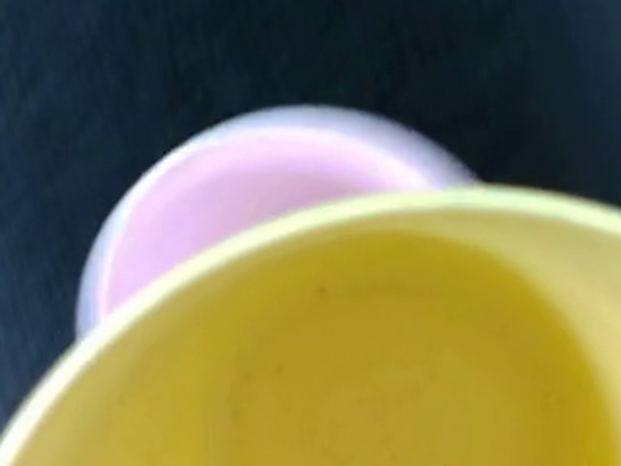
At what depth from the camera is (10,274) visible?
1.033ft

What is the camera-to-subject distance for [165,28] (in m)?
0.312

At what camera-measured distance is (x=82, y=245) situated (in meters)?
0.314

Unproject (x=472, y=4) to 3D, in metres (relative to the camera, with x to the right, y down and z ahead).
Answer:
(0.044, -0.062, 0.318)

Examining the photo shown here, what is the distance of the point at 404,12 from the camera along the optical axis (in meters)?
0.317

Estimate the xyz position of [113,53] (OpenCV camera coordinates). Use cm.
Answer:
(-5.3, -4.8, 31.1)

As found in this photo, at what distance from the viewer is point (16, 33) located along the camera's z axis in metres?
0.314

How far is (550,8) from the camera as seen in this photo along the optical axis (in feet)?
1.043

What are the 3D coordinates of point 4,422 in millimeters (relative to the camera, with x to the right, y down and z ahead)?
(-81, 50, 315)

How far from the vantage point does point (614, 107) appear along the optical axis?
0.317 metres

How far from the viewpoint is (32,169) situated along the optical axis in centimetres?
31.4

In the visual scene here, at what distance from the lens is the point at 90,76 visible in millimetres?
312

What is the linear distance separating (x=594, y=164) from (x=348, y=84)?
69 millimetres
